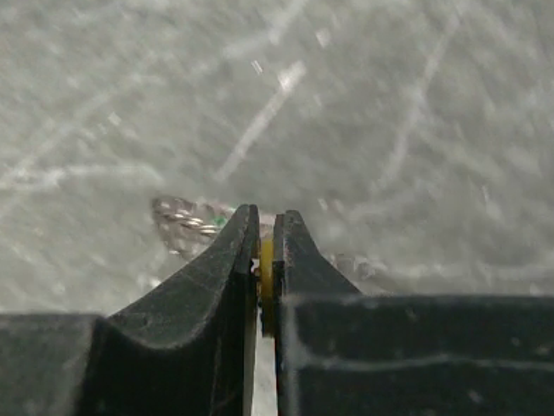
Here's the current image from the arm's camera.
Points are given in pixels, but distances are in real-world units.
[request] Distance between the spot at [368, 250] and the spot at [78, 66] please
Use a full sentence.
[reply] A string stretched from the spot at [368, 250] to the spot at [78, 66] would measure 0.271 m.
[request] Distance between the spot at [540, 209] and the spot at [88, 350] please
Use a full sentence.
[reply] A string stretched from the spot at [540, 209] to the spot at [88, 350] would measure 0.320 m.
[request] Distance between the spot at [423, 38] and the spot at [330, 381] please
Use a full sentence.
[reply] A string stretched from the spot at [423, 38] to the spot at [330, 381] would measure 0.355 m.
[request] Between the spot at [423, 38] and the spot at [330, 381], which is nearer the lens? Use a full sentence.
[reply] Of the spot at [330, 381] and the spot at [423, 38], the one in front from the camera's view is the spot at [330, 381].
[request] Give me the range from the camera to the spot at [368, 250]. Use a full sentence.
[reply] The z-distance from the camera to the spot at [368, 250] is 0.335 m.
[request] please estimate depth for the spot at [534, 254]
Use a full sentence.
[reply] The z-distance from the camera to the spot at [534, 254] is 0.307 m.
